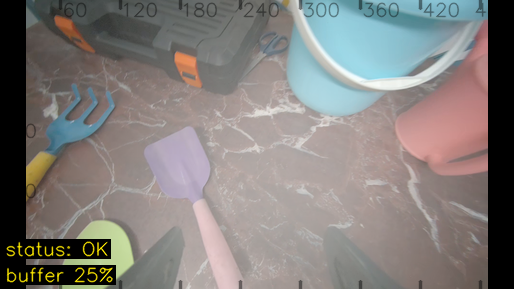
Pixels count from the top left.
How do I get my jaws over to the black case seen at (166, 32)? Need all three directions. Shift 13.5 centimetres to the left, 11.7 centimetres up and 22.8 centimetres forward.
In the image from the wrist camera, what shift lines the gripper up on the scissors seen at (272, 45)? 4.0 centimetres to the right and 10.6 centimetres up should do it.
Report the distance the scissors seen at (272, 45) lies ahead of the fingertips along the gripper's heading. 34.1 centimetres in the pointing direction.
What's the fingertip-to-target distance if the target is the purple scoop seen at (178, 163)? About 17.9 centimetres.
